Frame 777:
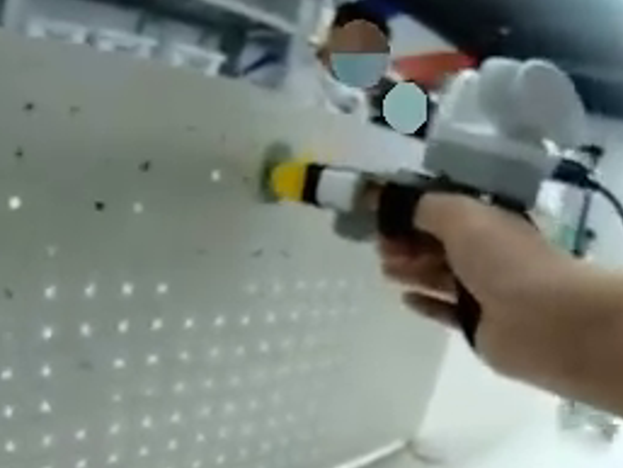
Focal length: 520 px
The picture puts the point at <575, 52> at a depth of 4.036 m.
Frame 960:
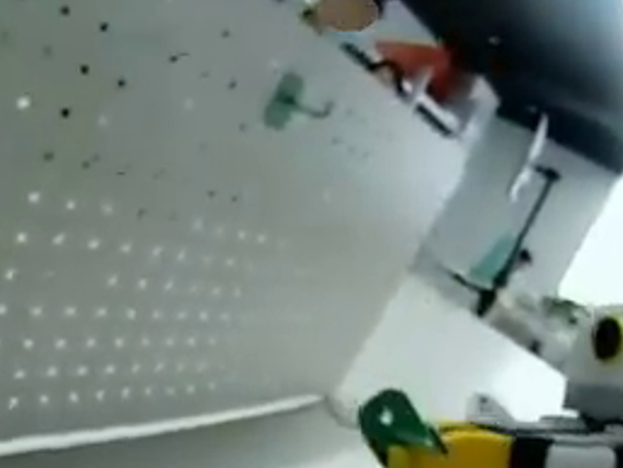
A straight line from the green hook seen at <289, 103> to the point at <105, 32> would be 0.158 m long.
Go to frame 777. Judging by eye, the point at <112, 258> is 0.293 m from the camera.
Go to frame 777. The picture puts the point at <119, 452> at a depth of 0.325 m.
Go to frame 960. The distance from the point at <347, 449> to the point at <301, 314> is 0.189 m.
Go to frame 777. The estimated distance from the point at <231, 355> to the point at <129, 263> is 0.120 m.
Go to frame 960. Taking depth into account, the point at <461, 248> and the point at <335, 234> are 5.148 m apart.
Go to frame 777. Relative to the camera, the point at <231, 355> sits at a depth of 0.380 m.
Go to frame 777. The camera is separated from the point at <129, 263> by 0.302 m.
